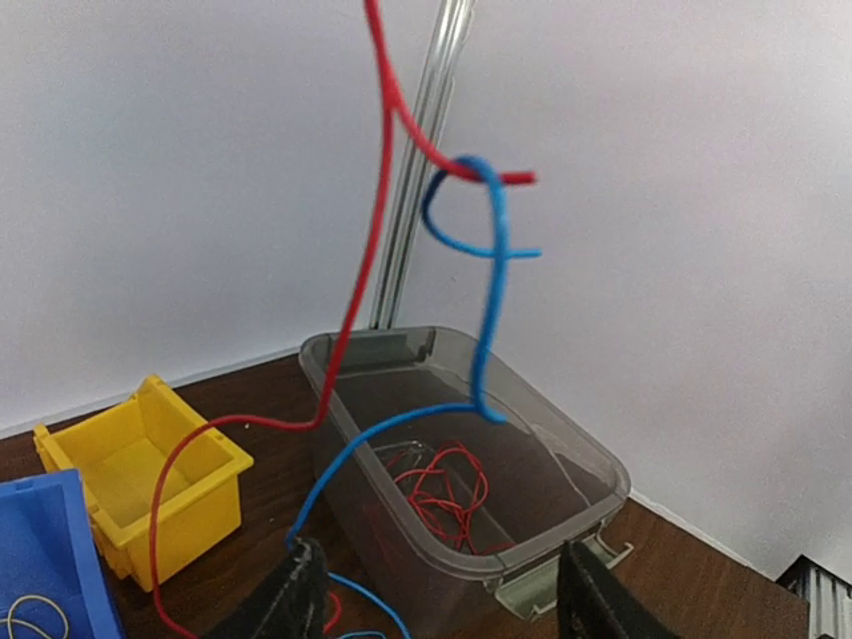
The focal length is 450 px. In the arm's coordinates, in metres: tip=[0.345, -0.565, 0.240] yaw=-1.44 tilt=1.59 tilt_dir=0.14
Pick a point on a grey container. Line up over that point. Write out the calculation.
Grey container: at (557, 485)
Where the gripper would land: below the image
Offset right in the image ≈ 0.122 m
Offset up in the image ≈ 0.195 m
Image right, in the arm's axes = (cos(yaw), sin(yaw)) = (cos(-1.44), sin(-1.44)) = (0.130, -0.991)
Image up, in the arm's axes = (-sin(yaw), cos(yaw)) = (0.991, 0.130)
Move = offset right × image right + offset up × image up = 0.122 × (0.130, -0.991) + 0.195 × (0.991, 0.130) = (0.209, -0.096) m
Goal = tip + move = (0.345, -0.565) + (0.209, -0.096) = (0.554, -0.661) m
Length of the move = √(0.209² + (-0.096)²) = 0.230 m
Lined up before moving (within 0.02 m)? 0.230 ≥ 0.02, so no
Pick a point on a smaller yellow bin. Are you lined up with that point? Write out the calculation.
Smaller yellow bin: at (120, 449)
Where the gripper would land: below the image
Offset right in the image ≈ -0.259 m
Offset up in the image ≈ 0.200 m
Image right, in the arm's axes = (cos(yaw), sin(yaw)) = (cos(-1.44), sin(-1.44)) = (0.130, -0.991)
Image up, in the arm's axes = (-sin(yaw), cos(yaw)) = (0.991, 0.130)
Move = offset right × image right + offset up × image up = -0.259 × (0.130, -0.991) + 0.200 × (0.991, 0.130) = (0.165, 0.283) m
Goal = tip + move = (0.345, -0.565) + (0.165, 0.283) = (0.510, -0.282) m
Length of the move = √(0.165² + 0.283²) = 0.328 m
Lined up (within 0.02 m)? 0.328 ≥ 0.02, so no
